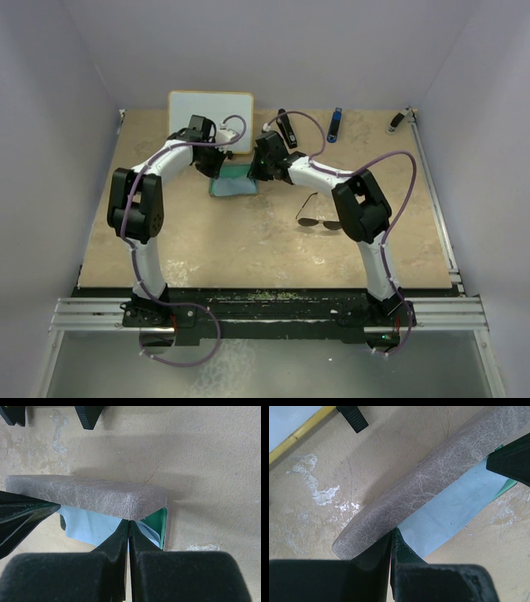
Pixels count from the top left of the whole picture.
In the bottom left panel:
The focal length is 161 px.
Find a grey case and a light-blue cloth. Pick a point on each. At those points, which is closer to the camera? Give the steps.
Grey case: pixel (85, 496), depth ≈ 11.4 cm
Light-blue cloth: pixel (87, 526), depth ≈ 21.3 cm
Depths: 11.4 < 21.3
Answer: grey case
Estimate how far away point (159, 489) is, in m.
0.140
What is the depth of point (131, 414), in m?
0.168
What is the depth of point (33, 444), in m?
0.257
